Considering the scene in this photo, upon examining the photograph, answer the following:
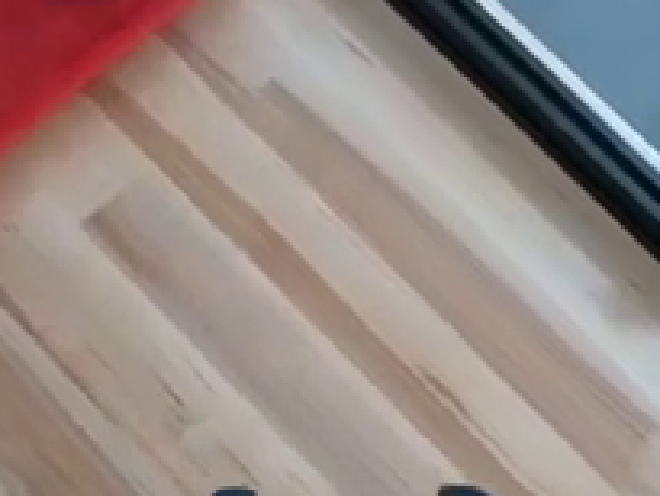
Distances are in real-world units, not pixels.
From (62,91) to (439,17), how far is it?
180 mm

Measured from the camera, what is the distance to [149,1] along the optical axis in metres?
0.48

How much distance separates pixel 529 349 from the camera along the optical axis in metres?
0.46

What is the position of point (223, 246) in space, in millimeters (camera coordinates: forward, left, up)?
(444, 46, 0)

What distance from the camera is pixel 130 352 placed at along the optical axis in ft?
1.37

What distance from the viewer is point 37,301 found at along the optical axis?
41.7 centimetres

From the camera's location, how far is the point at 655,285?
0.48 m

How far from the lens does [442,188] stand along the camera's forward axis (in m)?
0.48

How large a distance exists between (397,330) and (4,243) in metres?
0.17

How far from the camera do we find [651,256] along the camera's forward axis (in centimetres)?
48.8

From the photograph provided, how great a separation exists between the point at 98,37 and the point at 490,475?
10.05 inches

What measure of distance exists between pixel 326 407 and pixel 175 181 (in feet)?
0.38

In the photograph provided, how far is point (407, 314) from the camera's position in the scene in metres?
0.45

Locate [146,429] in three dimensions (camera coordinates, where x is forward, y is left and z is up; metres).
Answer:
(0.406, 0.073, -0.072)

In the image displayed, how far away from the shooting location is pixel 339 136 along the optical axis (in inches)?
18.80

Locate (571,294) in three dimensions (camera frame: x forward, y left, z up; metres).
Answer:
(0.472, -0.106, -0.022)
